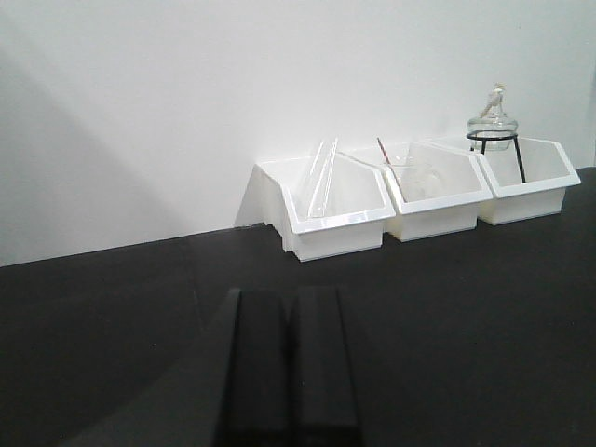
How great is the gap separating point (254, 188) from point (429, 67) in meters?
0.392

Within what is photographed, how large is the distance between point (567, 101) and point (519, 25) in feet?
0.664

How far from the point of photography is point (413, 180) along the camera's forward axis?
0.847 metres

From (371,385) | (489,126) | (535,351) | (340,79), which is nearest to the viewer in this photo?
(371,385)

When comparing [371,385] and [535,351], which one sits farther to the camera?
[535,351]

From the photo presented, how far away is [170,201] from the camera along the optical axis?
2.578 ft

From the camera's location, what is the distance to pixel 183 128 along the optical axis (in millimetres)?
761

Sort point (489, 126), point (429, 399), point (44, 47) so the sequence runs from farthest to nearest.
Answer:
point (489, 126)
point (44, 47)
point (429, 399)

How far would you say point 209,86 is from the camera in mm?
755

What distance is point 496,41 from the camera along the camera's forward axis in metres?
0.876

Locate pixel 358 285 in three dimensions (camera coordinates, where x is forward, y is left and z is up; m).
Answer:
(0.568, -0.086, -0.102)

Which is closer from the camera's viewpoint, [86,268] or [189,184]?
[86,268]

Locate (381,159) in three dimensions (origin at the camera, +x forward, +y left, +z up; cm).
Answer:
(86.4, -17.5, 8.1)

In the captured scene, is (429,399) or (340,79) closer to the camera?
(429,399)

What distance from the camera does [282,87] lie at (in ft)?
2.585

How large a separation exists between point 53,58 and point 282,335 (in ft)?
2.381

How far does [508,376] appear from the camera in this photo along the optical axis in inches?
15.23

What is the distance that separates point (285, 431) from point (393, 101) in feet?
2.732

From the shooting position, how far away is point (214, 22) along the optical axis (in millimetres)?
732

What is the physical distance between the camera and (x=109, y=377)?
0.433m

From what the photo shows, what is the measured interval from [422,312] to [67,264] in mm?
536

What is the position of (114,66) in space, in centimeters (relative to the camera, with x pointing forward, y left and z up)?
(71.0, 26.7, 20.9)
